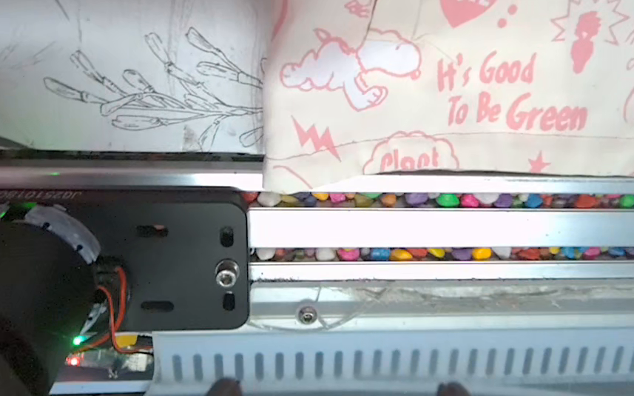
### Give the depth of the spot at pixel (107, 19) relative to the camera. (Unit: millimetres) A rough figure will do. Digits only.
211

### Distance from camera to the spot at pixel (301, 81): does it exceed 400mm?
no

### Find the distance between the spot at pixel (40, 290) and the camera. (Unit: millimetres) A rough figure will do. Digits only.
220

### How much deeper does the spot at pixel (285, 394) sit in the image than the spot at pixel (145, 98)? (Unit: millimetres) A rough figure will do. Digits only.
72

### Distance from the spot at pixel (467, 371) to the spot at pixel (285, 394)? (Unit: millimetres) A rough figure will do. Digits only.
104

